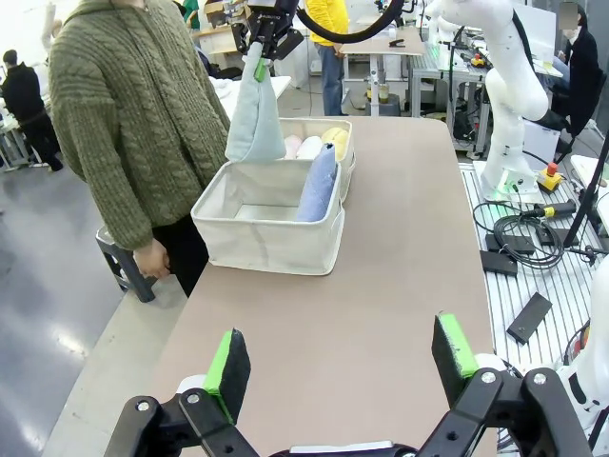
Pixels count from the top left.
Depth-wise, which is further back, the surface at (247, 228) or the surface at (534, 278)? Reply in plain English.
=> That would be the surface at (534, 278).
Depth-wise, which is further back, the surface at (37, 324) or the surface at (100, 170)? Reply in plain English.
=> That would be the surface at (37, 324).
Depth-wise, which is further back, the surface at (378, 404) or the surface at (139, 132)? Reply in plain English.
=> That would be the surface at (139, 132).
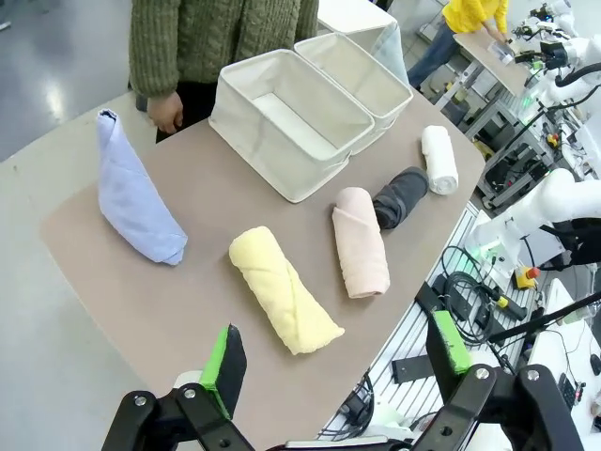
Depth-wise, which is further back, the surface at (225, 125) or the surface at (113, 323)? Reply in plain English.
=> That would be the surface at (225, 125).
Depth-wise, which is further back, the surface at (106, 384) or the surface at (188, 148)? Reply in plain English.
=> That would be the surface at (106, 384).
Depth-wise, which is further back, the surface at (224, 48) or the surface at (142, 28)? Reply in plain English.
=> That would be the surface at (224, 48).
